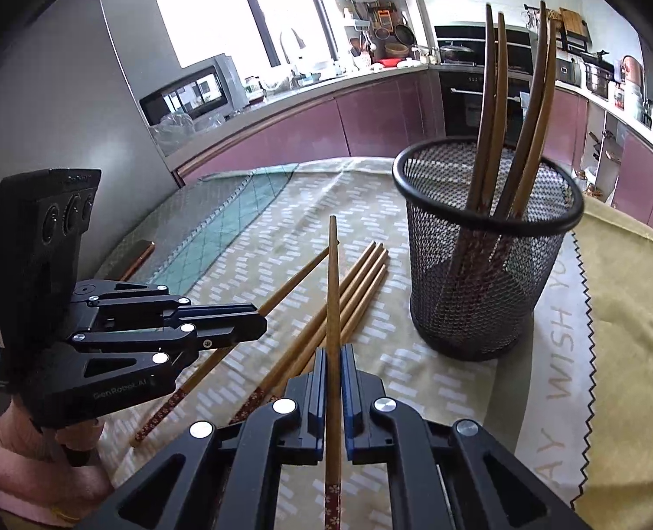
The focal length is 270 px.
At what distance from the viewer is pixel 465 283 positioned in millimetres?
99

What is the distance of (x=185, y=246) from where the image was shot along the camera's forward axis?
32.0 centimetres

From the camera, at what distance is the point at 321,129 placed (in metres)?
0.951

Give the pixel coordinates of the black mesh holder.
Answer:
(490, 267)

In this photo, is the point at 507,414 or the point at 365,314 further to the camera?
the point at 365,314

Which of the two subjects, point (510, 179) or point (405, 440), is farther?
point (510, 179)

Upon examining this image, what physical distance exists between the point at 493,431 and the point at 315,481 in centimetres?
9.5

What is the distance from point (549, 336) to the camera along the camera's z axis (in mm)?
118

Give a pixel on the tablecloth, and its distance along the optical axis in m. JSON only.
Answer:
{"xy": [250, 232], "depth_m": 0.290}

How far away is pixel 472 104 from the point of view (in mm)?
1611

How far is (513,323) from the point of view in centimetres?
10.7

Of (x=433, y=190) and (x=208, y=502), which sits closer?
(x=208, y=502)

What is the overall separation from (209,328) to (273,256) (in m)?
0.120

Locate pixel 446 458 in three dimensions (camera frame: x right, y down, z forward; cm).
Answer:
(3.5, 5.5, 5.6)

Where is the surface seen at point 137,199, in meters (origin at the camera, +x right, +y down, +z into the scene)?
(-0.386, -0.145, 0.434)

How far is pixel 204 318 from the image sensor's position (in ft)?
0.438

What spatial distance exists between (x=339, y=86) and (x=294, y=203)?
957mm

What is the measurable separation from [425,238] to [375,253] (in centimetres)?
10.3

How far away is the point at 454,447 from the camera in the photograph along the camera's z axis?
5.5 cm
